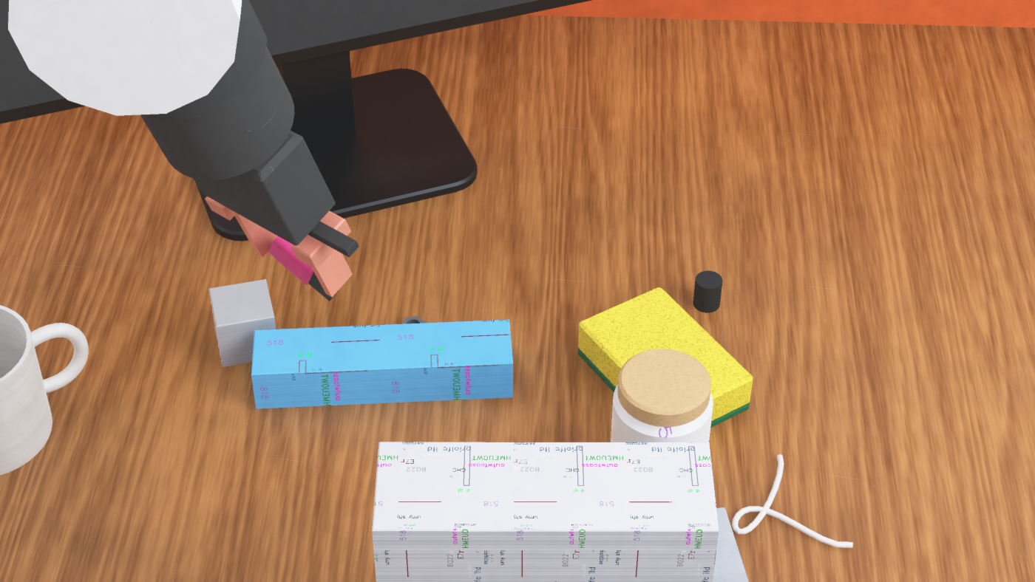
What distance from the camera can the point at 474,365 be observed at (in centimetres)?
123.7

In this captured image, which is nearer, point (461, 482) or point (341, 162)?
point (461, 482)

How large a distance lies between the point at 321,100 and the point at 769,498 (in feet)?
1.657

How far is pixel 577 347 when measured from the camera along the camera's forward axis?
129.9 centimetres

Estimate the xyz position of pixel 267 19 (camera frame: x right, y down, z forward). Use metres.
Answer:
(-0.191, -0.208, 1.354)

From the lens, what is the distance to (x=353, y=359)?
1239 millimetres

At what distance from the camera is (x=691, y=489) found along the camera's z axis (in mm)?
921

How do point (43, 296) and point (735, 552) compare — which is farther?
point (43, 296)

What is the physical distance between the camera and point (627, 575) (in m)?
0.926

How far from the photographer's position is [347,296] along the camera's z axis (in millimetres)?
1339

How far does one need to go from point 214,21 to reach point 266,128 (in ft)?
0.360

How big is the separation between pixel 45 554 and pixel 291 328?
25.6 cm

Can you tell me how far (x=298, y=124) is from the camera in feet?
4.731

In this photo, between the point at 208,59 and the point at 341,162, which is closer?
the point at 208,59

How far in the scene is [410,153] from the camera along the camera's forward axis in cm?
145.2

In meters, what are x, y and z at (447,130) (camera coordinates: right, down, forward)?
(-0.058, -0.134, 1.474)

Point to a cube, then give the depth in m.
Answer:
(240,318), 1.260 m

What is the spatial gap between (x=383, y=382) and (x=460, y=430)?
0.064m
